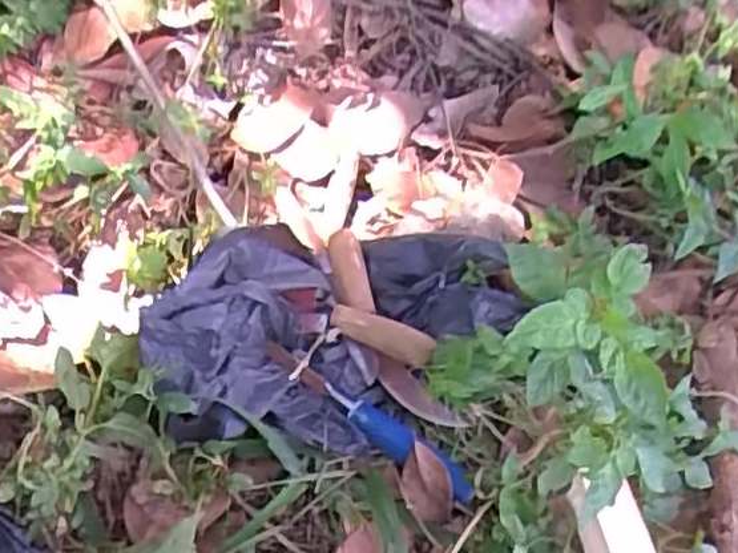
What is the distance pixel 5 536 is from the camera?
1.596ft

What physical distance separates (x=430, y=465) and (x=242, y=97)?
400 mm

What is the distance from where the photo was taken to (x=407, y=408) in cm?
63.6

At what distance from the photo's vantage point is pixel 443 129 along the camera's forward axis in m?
0.835

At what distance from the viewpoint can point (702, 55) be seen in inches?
29.42

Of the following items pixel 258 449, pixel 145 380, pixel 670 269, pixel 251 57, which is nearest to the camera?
pixel 145 380

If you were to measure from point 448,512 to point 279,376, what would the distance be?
157mm

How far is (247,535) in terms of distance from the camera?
574mm

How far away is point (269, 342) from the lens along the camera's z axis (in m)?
0.635

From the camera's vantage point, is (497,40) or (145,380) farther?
(497,40)

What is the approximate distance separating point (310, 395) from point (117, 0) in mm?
431

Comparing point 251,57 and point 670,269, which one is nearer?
point 670,269

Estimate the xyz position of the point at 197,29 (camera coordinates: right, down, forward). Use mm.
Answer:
(-156, -224, 771)

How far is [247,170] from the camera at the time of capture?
0.761 metres

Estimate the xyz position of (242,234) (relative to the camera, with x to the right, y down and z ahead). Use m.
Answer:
(-0.094, -0.031, 0.628)

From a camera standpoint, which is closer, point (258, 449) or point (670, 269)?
point (258, 449)

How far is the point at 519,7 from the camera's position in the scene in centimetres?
92.6

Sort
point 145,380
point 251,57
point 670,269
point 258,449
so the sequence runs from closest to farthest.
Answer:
point 145,380 < point 258,449 < point 670,269 < point 251,57

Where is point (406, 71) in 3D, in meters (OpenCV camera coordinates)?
(0.039, -0.216, 0.883)

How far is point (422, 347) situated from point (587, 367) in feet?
0.525

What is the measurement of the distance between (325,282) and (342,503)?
0.165 meters

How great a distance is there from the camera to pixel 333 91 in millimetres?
836

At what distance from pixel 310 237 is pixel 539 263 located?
32.7 cm
